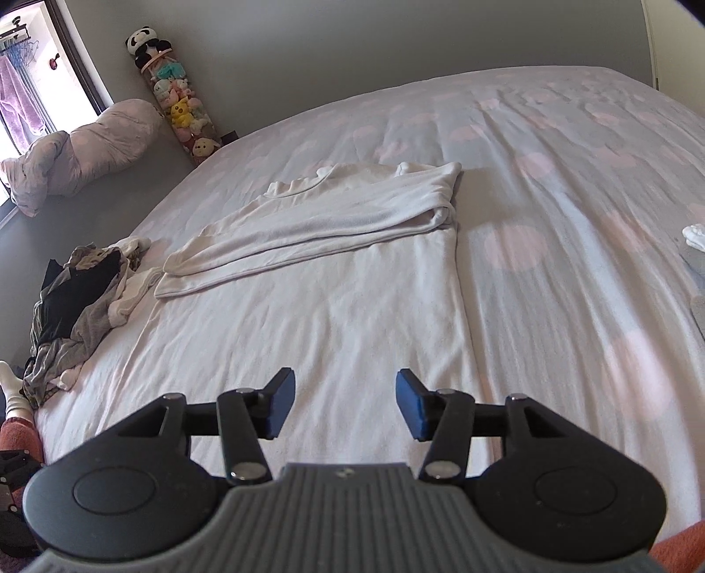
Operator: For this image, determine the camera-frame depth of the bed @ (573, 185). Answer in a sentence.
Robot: The scene depth at the bed @ (573, 185) is 32.0 centimetres.
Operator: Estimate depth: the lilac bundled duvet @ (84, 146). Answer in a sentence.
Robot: The camera is separated from the lilac bundled duvet @ (84, 146) by 115.0 centimetres.
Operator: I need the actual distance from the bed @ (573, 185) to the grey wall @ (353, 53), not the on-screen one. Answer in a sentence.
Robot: Measured in 3D, the distance from the bed @ (573, 185) to the grey wall @ (353, 53) is 171.2 centimetres.
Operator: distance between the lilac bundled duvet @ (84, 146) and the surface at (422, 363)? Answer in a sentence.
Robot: The real-world distance between the lilac bundled duvet @ (84, 146) and the surface at (422, 363) is approximately 184.8 centimetres.
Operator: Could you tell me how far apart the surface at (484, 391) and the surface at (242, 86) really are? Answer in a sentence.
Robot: In the real scene, the surface at (484, 391) and the surface at (242, 86) are separated by 220.0 centimetres, point to point.
